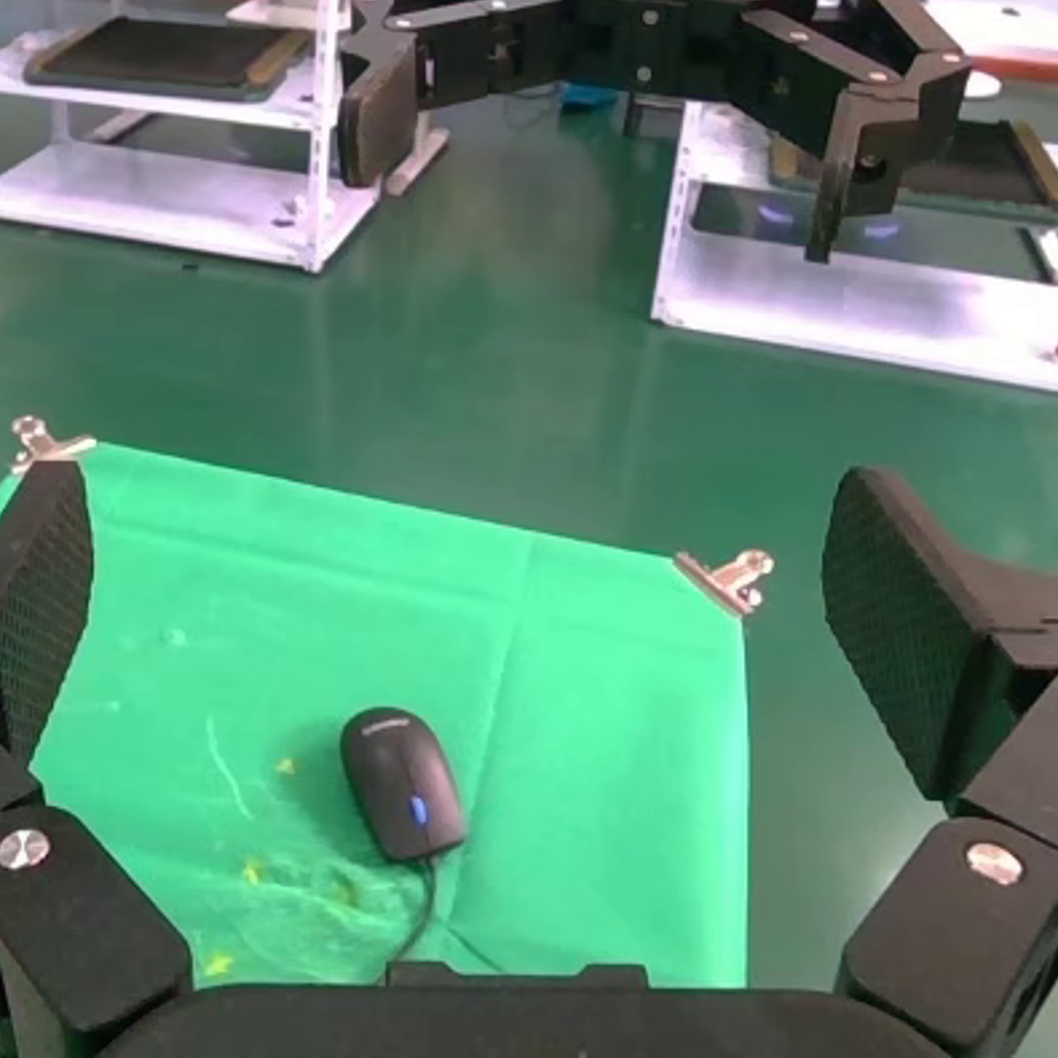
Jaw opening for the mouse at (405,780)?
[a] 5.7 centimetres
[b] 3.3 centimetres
a
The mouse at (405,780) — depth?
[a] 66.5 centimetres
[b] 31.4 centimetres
a
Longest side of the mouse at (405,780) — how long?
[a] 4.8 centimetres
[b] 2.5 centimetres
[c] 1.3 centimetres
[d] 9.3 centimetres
d
